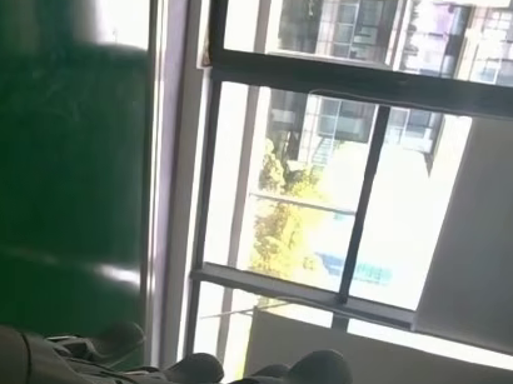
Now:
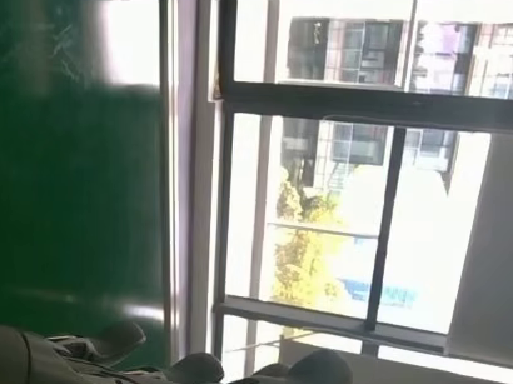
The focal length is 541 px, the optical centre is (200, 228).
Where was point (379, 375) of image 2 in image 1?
[351, 352]
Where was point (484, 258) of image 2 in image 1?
[458, 240]
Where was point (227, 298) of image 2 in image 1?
[204, 265]
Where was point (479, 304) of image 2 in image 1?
[449, 284]
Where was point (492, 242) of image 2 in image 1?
[466, 224]
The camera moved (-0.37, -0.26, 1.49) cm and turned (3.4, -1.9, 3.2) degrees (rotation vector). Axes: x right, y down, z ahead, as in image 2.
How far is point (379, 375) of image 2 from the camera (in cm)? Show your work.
In image 1: (351, 352)
Lens distortion: small
Without the rotation = (351, 352) rotated by (-3.4, 1.9, -3.2) degrees = (381, 378)
Shift in y = 378 - 375 = 3 px, too small to triangulate
Depth ≈ 244.8 cm
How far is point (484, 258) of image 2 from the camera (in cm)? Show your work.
In image 1: (458, 240)
Lens distortion: small
Without the rotation = (458, 240) rotated by (-3.4, 1.9, -3.2) degrees = (482, 257)
Shift in x = 482 - 484 = -2 px, too small to triangulate
Depth ≈ 220.7 cm
